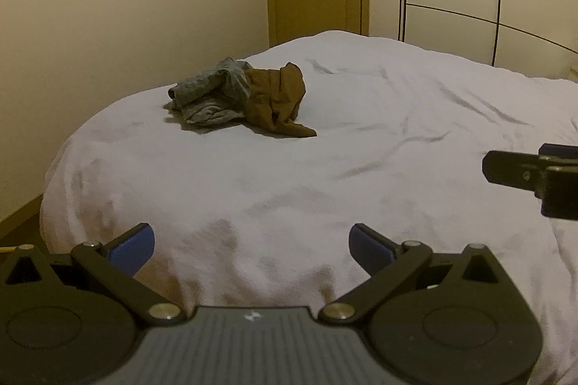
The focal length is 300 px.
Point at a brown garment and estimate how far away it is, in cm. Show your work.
Position in the image: (277, 94)
Opposite edges: (244, 108), (301, 99)
Span in pixels = √((301 − 244)² + (108 − 99)²) = 58 px
Real span ≈ 10.7 cm
Distance from the camera = focal length × real span ÷ span in pixels = 300 × 10.7 ÷ 58 = 55.3 cm
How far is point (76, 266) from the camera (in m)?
0.080
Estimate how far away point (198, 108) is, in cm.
51.0
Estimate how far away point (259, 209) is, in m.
0.353
